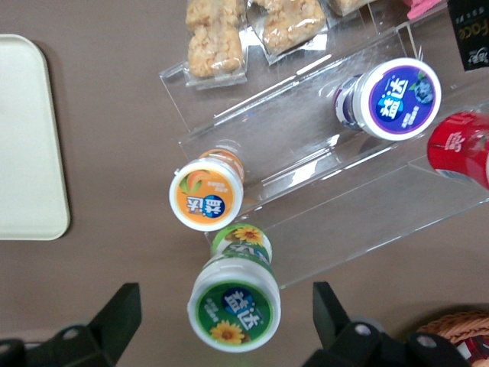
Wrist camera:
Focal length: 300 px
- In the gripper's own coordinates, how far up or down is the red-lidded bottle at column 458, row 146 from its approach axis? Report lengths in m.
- 0.073 meters up.
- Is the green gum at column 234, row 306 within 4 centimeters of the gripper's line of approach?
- Yes.
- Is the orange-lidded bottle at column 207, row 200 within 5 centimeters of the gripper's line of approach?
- Yes.
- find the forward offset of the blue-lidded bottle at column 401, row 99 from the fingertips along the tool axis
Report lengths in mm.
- 59 millimeters.
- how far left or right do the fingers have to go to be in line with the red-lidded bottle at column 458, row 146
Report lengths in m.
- 0.149 meters right.
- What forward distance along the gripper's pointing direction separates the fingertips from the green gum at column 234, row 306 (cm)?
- 1.2 centimeters.
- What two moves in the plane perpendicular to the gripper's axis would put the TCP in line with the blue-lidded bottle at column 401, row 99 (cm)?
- 11.4 centimeters right; 10.5 centimeters up.
